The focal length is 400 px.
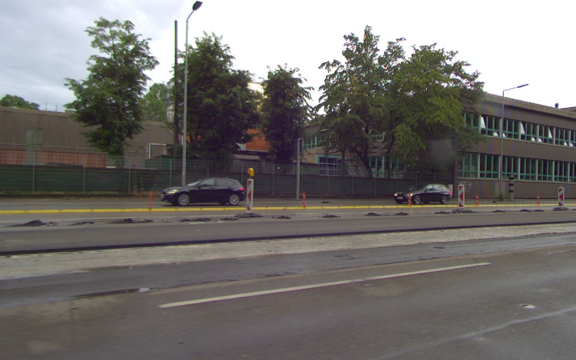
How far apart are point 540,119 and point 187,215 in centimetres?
4847

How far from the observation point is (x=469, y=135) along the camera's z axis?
36.2 m

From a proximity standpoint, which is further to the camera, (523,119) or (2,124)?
(523,119)

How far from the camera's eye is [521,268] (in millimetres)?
7004

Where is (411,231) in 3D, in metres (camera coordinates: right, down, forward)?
(3.59, 1.44, 11.77)

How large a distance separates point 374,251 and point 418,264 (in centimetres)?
132

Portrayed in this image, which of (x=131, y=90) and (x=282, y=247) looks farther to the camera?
(x=131, y=90)

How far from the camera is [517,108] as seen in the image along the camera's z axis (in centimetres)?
4533

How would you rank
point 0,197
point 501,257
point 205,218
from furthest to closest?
point 0,197 > point 205,218 > point 501,257

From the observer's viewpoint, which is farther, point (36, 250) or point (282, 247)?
point (282, 247)

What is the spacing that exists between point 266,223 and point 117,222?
4076mm

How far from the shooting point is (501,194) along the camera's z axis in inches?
1729

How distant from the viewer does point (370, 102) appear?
3176 centimetres

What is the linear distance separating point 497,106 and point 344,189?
73.2 feet

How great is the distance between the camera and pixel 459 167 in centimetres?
4059

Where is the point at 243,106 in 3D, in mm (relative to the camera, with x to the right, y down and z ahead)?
(-2936, -4669, 26453)

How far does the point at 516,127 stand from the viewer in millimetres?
45552

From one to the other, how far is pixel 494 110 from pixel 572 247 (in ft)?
124

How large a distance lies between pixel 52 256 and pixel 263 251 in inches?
150

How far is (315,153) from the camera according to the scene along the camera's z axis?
49.0 metres

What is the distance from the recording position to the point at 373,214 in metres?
15.4

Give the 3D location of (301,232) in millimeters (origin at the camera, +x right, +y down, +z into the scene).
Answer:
(356, 1300, 10412)

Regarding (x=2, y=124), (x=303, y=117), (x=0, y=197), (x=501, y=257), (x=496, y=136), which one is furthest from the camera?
(x=496, y=136)
